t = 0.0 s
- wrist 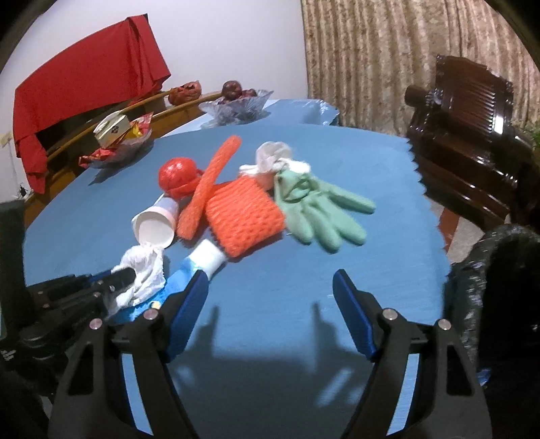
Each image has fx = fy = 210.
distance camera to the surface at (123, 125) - 0.479 meters
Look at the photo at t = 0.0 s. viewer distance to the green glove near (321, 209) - 0.216 meters
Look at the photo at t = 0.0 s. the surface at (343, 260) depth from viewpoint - 0.186 meters
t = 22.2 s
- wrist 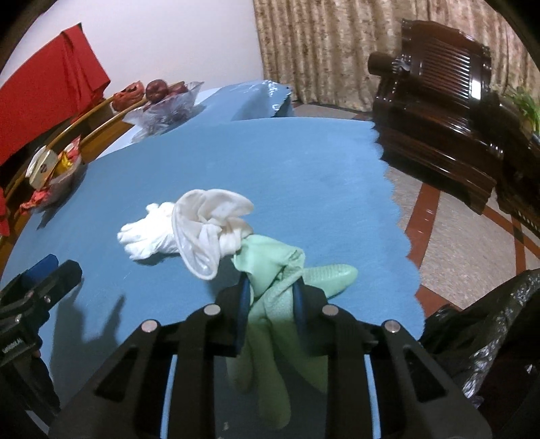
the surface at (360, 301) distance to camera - 0.133 meters
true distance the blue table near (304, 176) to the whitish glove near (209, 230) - 0.160 meters
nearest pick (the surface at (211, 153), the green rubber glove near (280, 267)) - the green rubber glove near (280, 267)
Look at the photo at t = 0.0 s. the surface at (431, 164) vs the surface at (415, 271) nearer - the surface at (415, 271)
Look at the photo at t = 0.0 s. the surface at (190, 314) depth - 0.080 meters
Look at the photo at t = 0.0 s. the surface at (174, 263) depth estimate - 0.207 meters
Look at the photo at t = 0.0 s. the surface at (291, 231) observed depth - 0.219 meters
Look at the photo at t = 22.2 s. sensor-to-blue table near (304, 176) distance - 0.232 meters
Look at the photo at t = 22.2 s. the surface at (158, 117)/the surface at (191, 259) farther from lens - the surface at (158, 117)
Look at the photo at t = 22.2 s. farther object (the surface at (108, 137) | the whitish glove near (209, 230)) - the surface at (108, 137)
